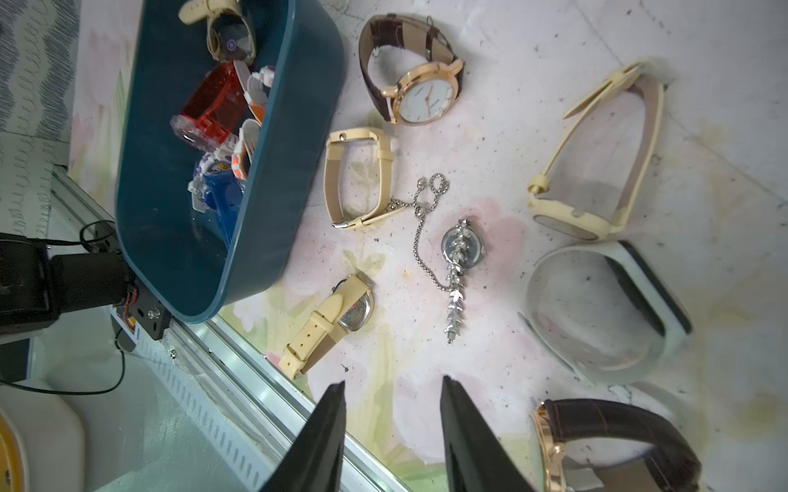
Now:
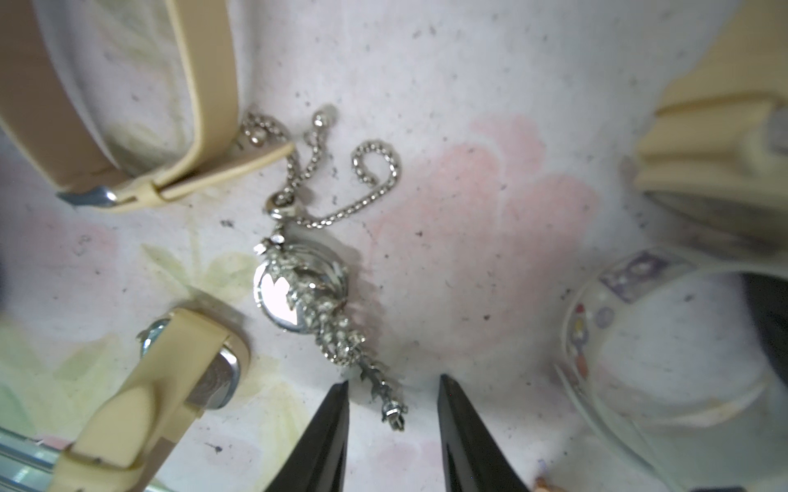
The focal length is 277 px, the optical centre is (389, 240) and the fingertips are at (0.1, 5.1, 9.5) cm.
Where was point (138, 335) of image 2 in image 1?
[331, 289]
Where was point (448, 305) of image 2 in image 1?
[466, 280]
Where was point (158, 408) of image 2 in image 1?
[342, 304]
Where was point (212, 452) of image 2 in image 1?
[343, 371]
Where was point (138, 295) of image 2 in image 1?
[334, 272]
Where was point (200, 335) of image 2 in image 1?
[358, 285]
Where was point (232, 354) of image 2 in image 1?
[368, 300]
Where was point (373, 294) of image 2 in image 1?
[432, 273]
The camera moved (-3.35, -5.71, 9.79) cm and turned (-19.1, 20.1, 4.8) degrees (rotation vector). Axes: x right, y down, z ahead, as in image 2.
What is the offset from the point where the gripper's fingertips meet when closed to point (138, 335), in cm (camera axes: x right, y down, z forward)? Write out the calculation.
Same point in image 1: (331, 289)
Lens distortion: small
Corrected for the turn = (331, 289) rotated by (19.1, -20.1, -4.8) degrees = (218, 205)
Shift in y = 205 - 335 = -130 px
Pixels from centre = 205 - 240 = -35 px
Depth = (focal length * move down - pixels from centre * move ahead) / shift = (277 * (-5.71) - (-35) * 9.79) / (-130) = (-1581.67 - (-342.65)) / (-130) = -1239.02 / (-130) = 9.5 cm
Right of the camera ~ -8.7 cm
Down from the camera ~ 3.1 cm
Offset = (right, down, depth) - fingertips = (-8.7, 3.1, 9.5) - (0.1, 5.1, 9.5) = (-8.8, -2.0, 0.0) cm
Between the fingers? no
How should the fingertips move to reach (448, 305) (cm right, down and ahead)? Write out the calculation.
Same point in image 1: (466, 280)
Lens distortion: small
Corrected for the turn = (466, 280) rotated by (19.1, -20.1, -4.8) degrees = (365, 184)
Shift in y = 184 - 305 = -121 px
Pixels from centre = 184 - 240 = -56 px
Depth = (focal length * move down - pixels from centre * move ahead) / shift = (277 * (-5.71) - (-56) * 9.79) / (-121) = (-1581.67 - (-548.24)) / (-121) = -1033.43 / (-121) = 8.5 cm
Right of the camera = (x - centre x) * depth / focal length = (448 - 389) * 8.5 / 277 = 1.8 cm
Down from the camera = (y - centre y) * depth / focal length = (305 - 240) * 8.5 / 277 = 2.0 cm
Offset = (right, down, depth) - fingertips = (1.8, 2.0, 8.5) - (0.1, 5.1, 9.5) = (1.7, -3.1, -1.0) cm
Between the fingers? no
